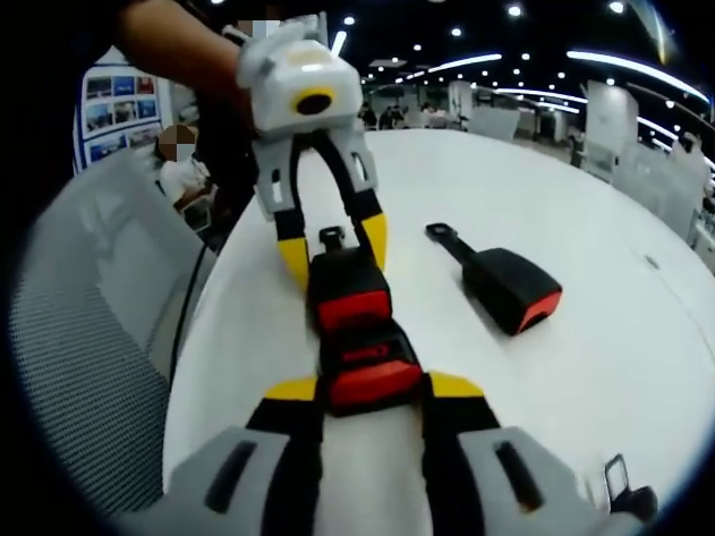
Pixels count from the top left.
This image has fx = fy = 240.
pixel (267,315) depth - 18 cm
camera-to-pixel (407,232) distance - 26 cm
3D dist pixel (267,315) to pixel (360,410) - 11 cm
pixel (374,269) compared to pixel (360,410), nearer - pixel (360,410)
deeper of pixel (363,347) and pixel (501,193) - pixel (501,193)
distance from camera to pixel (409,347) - 12 cm
